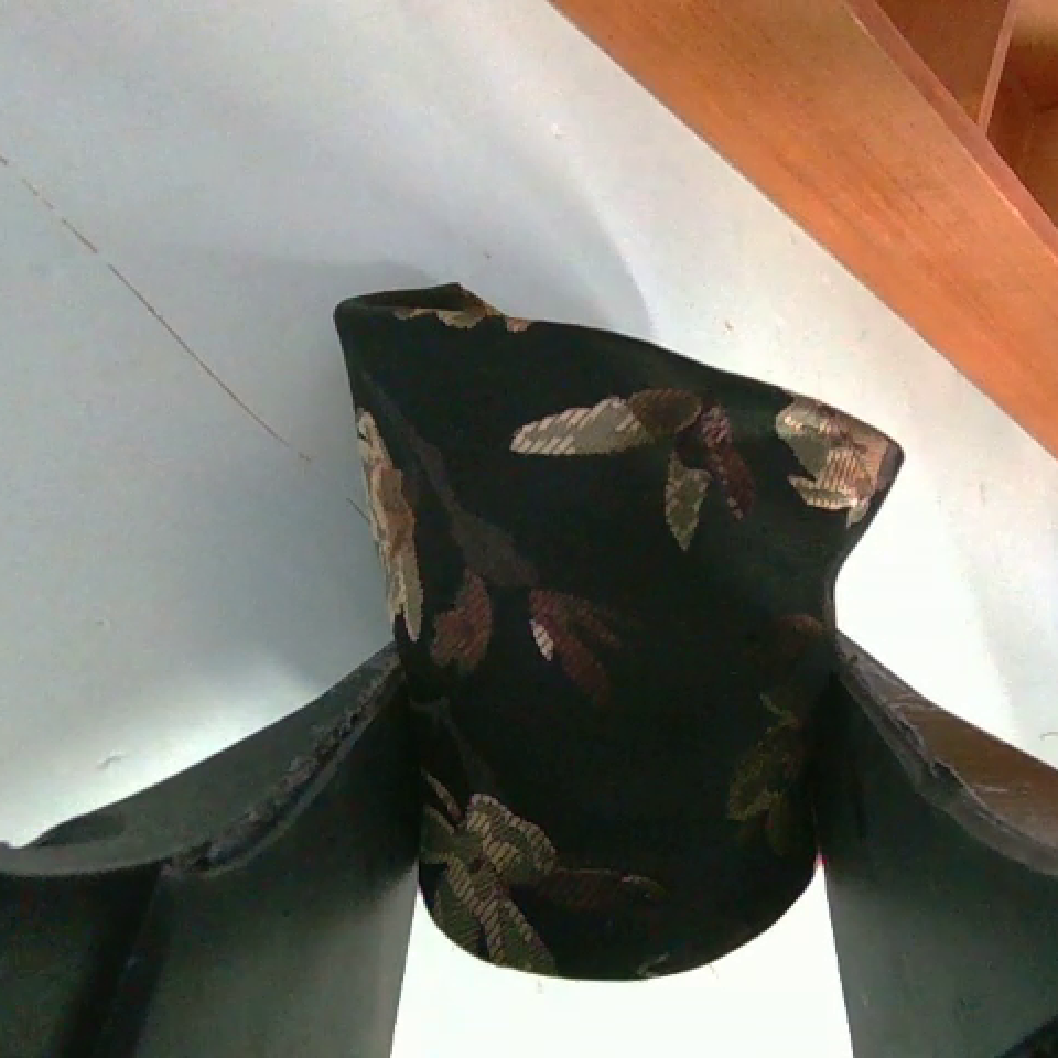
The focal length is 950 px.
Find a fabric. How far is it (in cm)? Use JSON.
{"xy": [622, 501], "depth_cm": 10.3}
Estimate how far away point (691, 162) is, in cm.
19.8
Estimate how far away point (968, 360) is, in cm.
25.9
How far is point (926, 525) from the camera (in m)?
0.261
